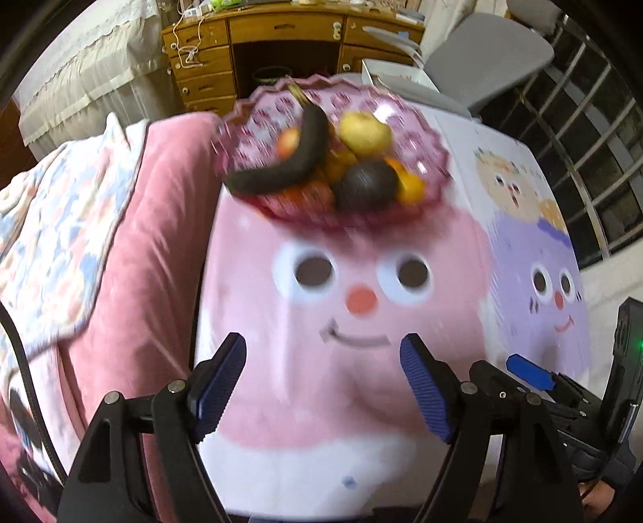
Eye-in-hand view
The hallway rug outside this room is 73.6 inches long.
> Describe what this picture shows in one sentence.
Black gripper jaws with blue pads reach toward a table with a cartoon-face cover and a pink bowl of fruit, with a pink-covered bed on the left and a wooden desk behind.
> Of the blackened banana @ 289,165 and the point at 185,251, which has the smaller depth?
the blackened banana @ 289,165
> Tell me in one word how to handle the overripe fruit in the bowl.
Gently
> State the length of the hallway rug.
73.6 inches
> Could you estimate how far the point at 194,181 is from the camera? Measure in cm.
50.0 cm
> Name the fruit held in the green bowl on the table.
The bowl is pink, not green, and it holds a blackened banana, a yellow fruit and other fruits.
